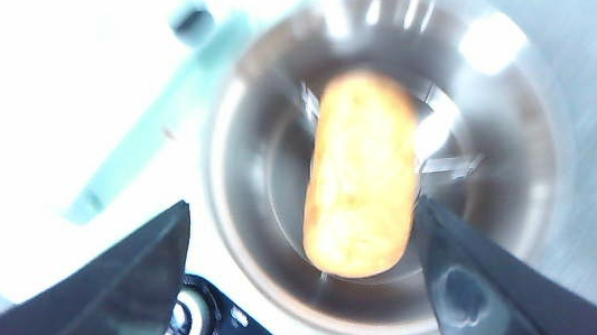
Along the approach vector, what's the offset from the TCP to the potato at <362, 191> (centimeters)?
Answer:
Approximately 7.9cm.
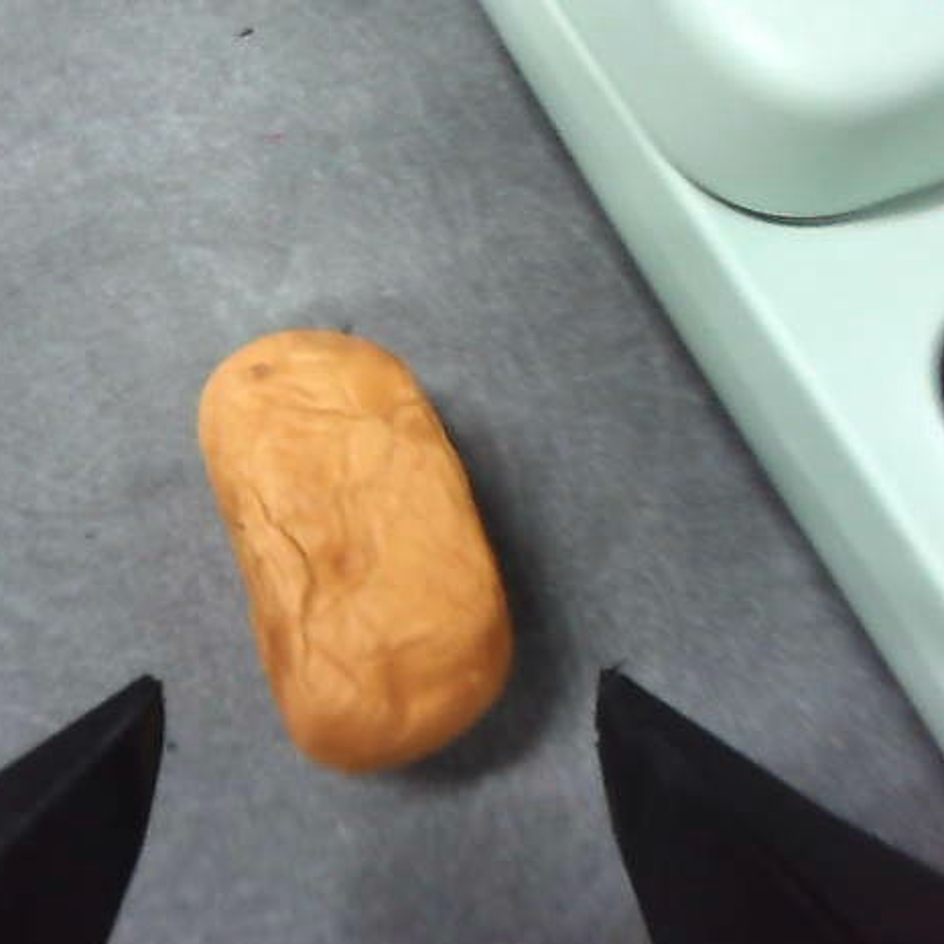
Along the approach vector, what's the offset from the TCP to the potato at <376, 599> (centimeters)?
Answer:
Approximately 3.7cm.
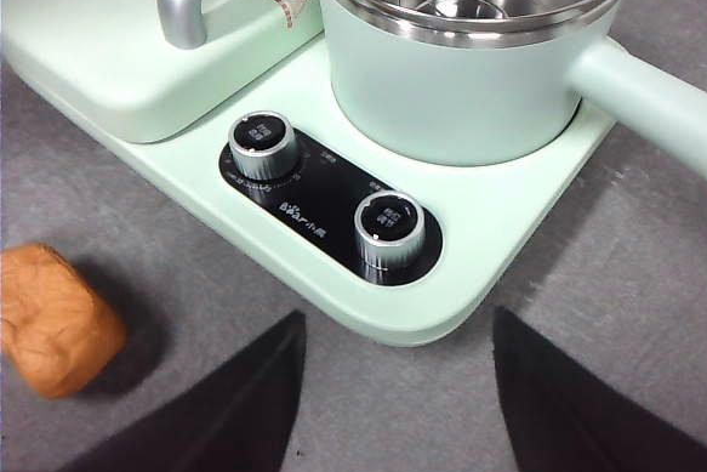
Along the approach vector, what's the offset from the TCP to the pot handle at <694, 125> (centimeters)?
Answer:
Approximately 12.2cm.
